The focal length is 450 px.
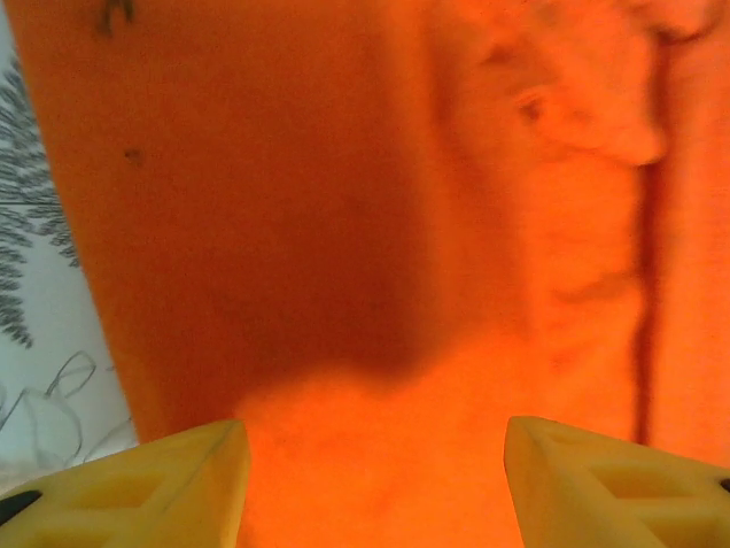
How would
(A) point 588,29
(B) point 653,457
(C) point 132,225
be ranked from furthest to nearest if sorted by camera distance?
(A) point 588,29
(C) point 132,225
(B) point 653,457

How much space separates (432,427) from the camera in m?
0.12

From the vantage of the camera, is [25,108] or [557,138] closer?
[25,108]

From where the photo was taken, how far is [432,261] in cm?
11.4

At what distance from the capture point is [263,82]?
98mm

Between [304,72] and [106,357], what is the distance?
2.99 inches

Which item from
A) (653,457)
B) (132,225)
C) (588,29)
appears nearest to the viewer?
(653,457)

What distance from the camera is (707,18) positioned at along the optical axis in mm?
132

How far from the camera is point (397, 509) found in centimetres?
11.8

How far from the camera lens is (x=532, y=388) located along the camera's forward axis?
0.13 metres

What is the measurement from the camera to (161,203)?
0.09 metres

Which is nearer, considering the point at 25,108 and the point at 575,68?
the point at 25,108

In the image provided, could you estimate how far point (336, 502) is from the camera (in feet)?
0.37

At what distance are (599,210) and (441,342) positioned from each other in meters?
0.07

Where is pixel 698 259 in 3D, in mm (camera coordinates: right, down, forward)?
(110, -5, 145)

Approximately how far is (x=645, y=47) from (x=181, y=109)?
129mm

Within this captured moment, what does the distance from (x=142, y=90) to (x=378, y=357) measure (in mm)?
79

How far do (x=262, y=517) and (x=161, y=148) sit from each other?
0.09 metres

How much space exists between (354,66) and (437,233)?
4.5 centimetres

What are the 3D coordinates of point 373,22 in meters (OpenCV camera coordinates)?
(0.002, -0.059, 0.103)

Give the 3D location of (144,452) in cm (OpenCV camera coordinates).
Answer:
(-3.8, 3.0, 7.6)

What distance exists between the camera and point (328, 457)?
0.11 m

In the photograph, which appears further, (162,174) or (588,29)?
(588,29)
